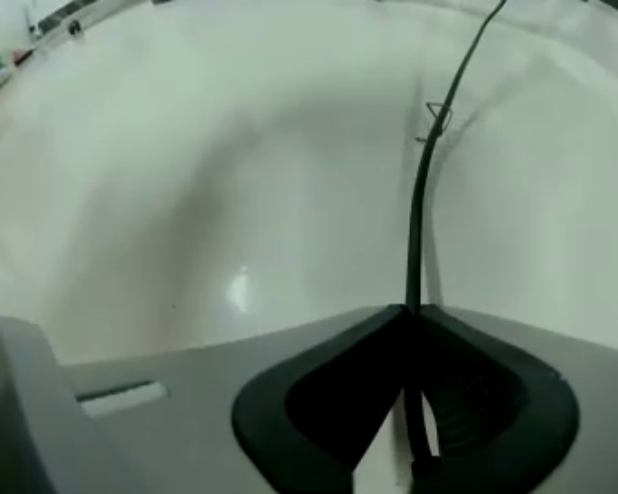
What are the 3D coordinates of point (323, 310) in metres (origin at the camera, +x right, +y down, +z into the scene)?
(0.006, 0.032, 0.144)

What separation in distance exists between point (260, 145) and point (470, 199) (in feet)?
0.53

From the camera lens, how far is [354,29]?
0.29 meters

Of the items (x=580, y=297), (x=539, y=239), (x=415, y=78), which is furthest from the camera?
(x=415, y=78)

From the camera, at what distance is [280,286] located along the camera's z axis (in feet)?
0.50

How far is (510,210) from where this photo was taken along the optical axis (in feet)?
0.43

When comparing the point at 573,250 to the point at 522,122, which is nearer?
the point at 573,250

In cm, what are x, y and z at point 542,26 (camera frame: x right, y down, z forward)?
(32.7, -32.3, 21.5)

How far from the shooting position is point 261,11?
393 millimetres

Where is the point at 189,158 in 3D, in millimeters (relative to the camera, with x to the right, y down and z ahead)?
(-101, -67, 226)

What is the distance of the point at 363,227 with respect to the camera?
0.515 feet

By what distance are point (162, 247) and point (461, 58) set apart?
31.8 cm

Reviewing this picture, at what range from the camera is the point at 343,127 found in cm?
19.9

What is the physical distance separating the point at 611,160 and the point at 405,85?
19.4 cm

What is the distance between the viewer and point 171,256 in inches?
7.22

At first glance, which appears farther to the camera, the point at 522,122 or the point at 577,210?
the point at 522,122

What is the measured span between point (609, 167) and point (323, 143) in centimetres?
22.6

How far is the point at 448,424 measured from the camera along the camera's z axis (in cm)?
8.7

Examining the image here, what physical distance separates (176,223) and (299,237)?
9.1 centimetres

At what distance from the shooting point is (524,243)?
0.12 m

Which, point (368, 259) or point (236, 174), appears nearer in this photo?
point (368, 259)

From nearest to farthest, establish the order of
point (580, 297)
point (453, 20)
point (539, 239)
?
point (580, 297)
point (539, 239)
point (453, 20)

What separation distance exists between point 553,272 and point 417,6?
0.44 metres
